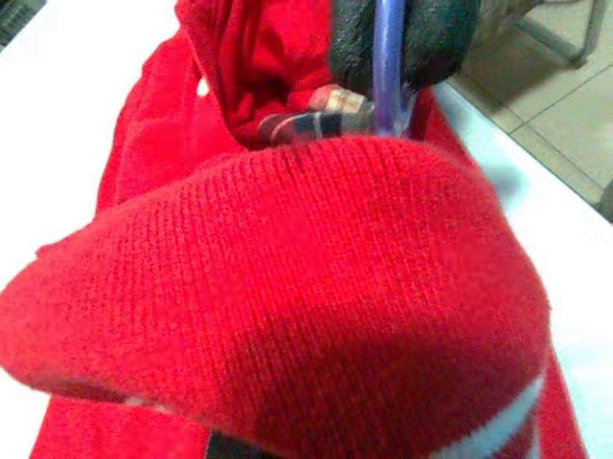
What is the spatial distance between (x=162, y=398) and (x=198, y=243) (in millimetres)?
22

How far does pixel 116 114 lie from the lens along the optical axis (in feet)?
1.200

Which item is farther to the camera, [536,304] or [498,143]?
[498,143]

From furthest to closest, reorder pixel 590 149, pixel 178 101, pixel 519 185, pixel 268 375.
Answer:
1. pixel 590 149
2. pixel 178 101
3. pixel 519 185
4. pixel 268 375

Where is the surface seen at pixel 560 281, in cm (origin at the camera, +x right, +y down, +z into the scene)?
(10.3, 2.0, 15.6)

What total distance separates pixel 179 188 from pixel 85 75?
0.460m

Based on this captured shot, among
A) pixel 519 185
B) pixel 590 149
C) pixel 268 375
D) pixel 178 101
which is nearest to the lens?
pixel 268 375

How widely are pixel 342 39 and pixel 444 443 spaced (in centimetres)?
6.8

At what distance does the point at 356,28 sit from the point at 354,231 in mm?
41

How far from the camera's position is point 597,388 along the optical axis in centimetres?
14.1

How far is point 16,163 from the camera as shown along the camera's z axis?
1.419 ft

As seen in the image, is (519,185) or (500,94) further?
(500,94)

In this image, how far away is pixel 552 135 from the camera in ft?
2.848

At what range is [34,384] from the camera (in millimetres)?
63

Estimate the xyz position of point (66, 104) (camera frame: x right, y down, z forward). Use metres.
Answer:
(-0.265, -0.140, 0.424)

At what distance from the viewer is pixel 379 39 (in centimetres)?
6.5

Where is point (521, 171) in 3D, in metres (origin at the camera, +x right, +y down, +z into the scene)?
(0.099, -0.028, 0.178)

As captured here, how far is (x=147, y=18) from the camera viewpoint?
1.315ft

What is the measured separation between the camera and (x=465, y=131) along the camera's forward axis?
197mm

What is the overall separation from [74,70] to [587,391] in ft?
1.763

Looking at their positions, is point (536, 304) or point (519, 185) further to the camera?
point (519, 185)

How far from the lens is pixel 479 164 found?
0.613ft
